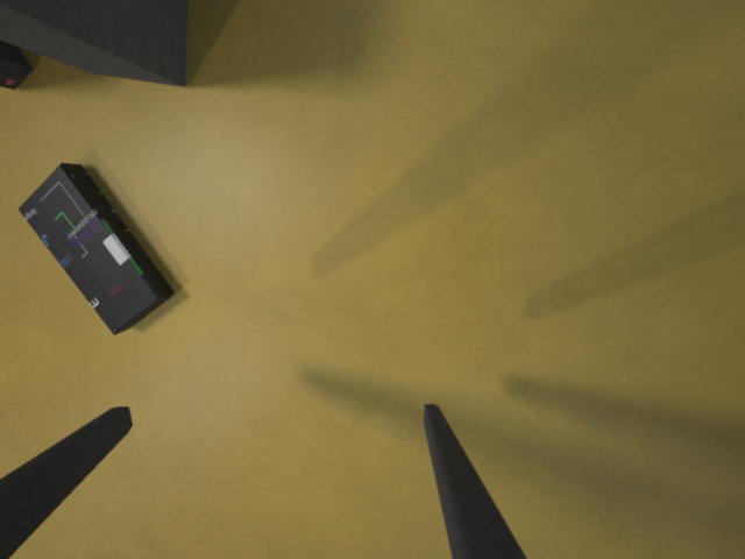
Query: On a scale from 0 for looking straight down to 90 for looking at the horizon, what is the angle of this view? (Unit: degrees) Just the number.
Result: 16
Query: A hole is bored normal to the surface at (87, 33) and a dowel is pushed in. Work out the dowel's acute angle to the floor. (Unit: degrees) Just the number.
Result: 0
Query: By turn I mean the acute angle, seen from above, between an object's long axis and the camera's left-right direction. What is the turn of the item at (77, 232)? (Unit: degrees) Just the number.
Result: 56
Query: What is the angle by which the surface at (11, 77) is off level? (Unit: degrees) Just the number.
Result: 90
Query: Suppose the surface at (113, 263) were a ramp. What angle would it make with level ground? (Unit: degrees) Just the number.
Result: 0
